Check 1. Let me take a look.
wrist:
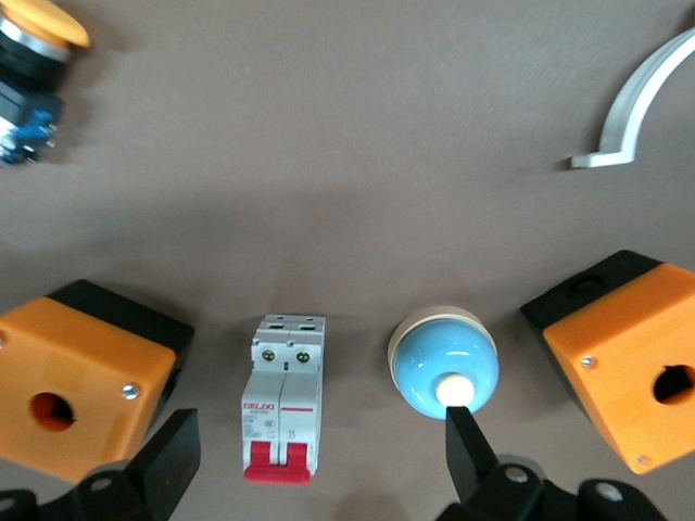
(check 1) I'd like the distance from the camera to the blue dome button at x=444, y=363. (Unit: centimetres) 22.1
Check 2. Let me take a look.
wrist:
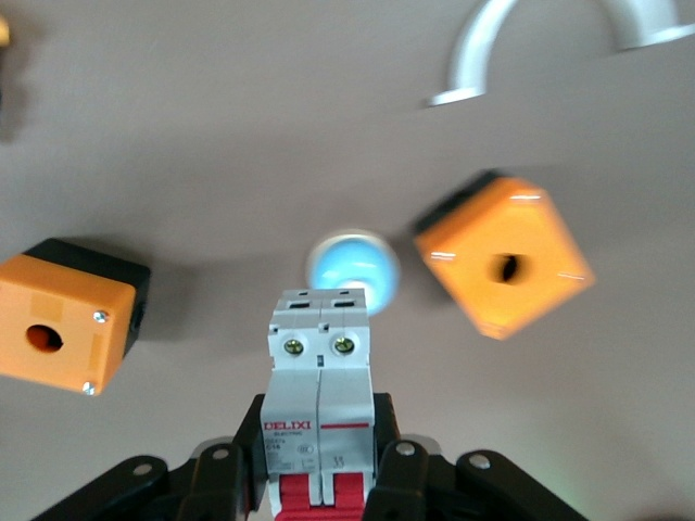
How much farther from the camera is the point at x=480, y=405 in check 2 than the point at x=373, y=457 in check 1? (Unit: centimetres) 10.6
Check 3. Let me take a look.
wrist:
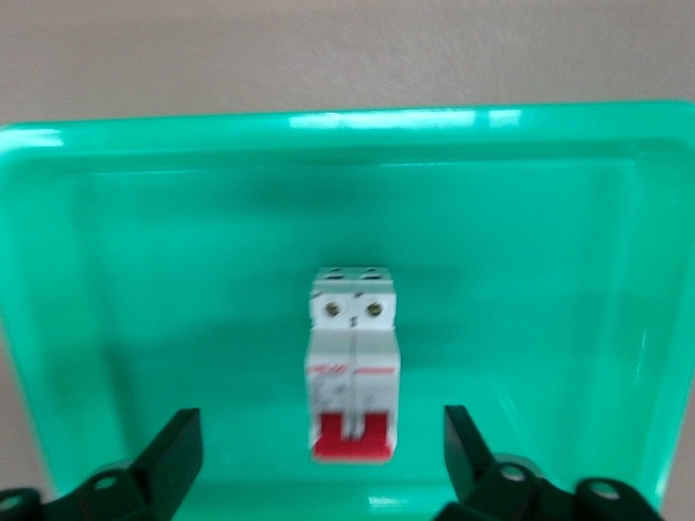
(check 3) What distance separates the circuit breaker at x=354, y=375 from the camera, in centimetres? 16.4
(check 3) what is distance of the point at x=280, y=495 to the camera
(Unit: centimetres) 26.2
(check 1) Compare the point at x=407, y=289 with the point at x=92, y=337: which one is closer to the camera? point at x=92, y=337
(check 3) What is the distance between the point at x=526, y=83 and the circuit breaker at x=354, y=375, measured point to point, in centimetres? 14.9
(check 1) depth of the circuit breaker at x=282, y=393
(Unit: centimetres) 20.0
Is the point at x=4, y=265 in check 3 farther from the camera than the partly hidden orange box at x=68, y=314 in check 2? no
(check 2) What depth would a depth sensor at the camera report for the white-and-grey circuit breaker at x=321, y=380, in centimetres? 14.3
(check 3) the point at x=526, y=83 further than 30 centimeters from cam no
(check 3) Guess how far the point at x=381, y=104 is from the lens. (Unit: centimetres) 19.2
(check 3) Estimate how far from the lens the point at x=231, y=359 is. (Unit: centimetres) 23.4
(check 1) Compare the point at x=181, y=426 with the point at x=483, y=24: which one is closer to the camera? point at x=181, y=426
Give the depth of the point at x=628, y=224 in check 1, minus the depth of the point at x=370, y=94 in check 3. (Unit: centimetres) 4.8
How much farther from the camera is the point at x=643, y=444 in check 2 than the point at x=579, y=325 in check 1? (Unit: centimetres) 21.0
